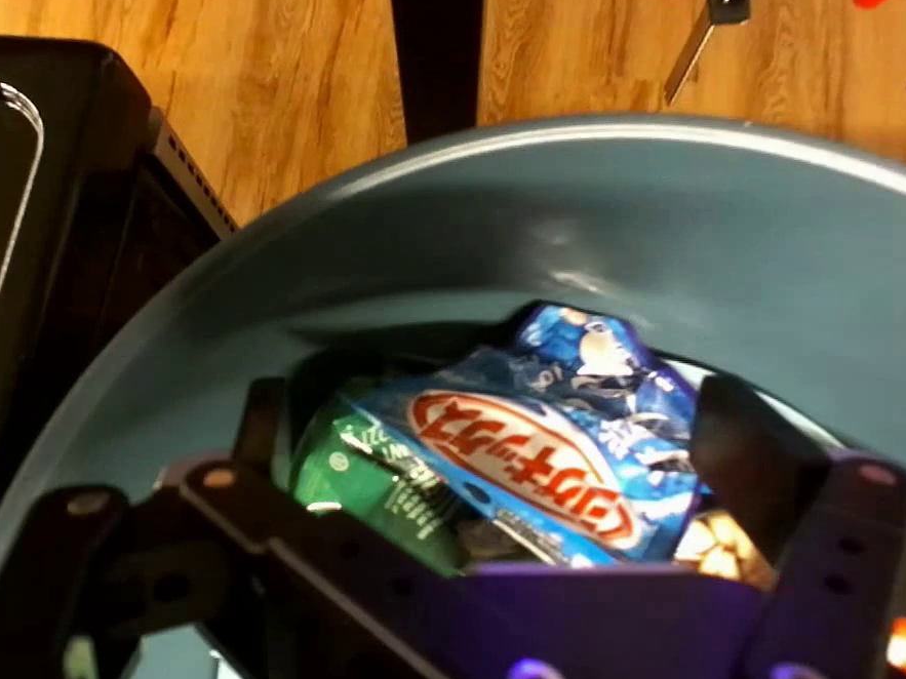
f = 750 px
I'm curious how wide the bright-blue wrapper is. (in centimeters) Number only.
7.7
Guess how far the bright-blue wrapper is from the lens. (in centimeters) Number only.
20.8
